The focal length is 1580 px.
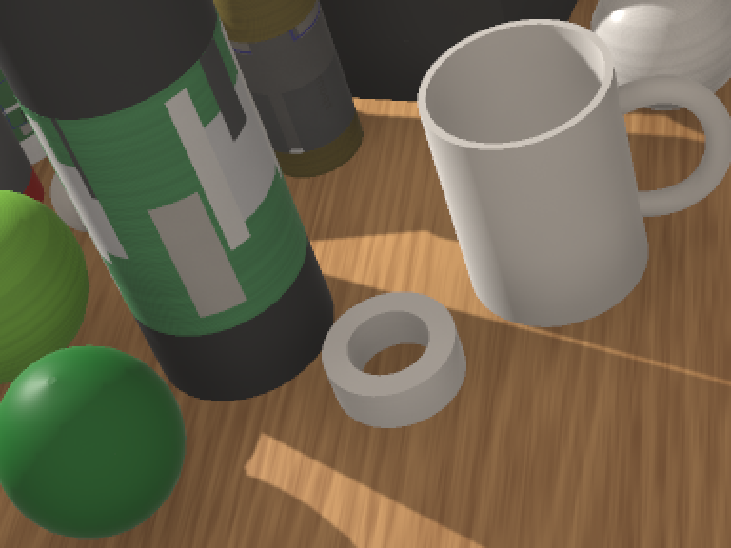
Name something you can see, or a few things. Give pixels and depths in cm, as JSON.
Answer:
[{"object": "mug", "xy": [562, 185], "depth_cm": 55.7}, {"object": "bottle", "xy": [276, 33], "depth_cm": 64.9}, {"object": "ball", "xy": [672, 23], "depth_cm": 62.8}]

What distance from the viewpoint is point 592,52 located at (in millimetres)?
575

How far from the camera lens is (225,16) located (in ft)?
2.121

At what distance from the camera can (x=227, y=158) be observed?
0.551 meters

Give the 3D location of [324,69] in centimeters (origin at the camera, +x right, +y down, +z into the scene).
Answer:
(-1.8, -8.7, 67.3)

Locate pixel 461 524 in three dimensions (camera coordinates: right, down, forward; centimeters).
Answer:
(3.4, 8.8, 55.3)

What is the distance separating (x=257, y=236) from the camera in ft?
1.891

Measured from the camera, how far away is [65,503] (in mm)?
546

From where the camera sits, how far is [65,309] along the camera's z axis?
63.1 centimetres

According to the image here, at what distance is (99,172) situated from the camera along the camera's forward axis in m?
0.537

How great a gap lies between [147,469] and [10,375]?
110mm

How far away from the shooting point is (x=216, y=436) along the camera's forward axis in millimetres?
611
